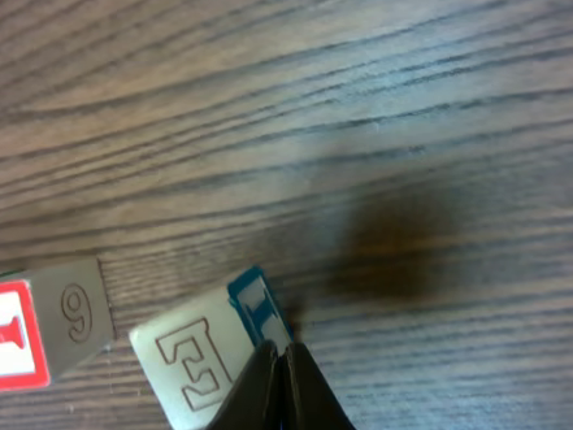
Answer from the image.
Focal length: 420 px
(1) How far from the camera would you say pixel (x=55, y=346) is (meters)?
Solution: 0.115 meters
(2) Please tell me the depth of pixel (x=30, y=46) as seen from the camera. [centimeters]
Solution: 13.8 centimeters
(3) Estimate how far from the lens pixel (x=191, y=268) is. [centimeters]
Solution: 13.4 centimeters
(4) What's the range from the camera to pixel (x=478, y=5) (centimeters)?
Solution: 11.2 centimeters
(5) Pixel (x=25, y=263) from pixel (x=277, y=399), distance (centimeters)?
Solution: 11.5 centimeters
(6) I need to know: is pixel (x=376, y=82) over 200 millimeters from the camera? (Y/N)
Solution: N
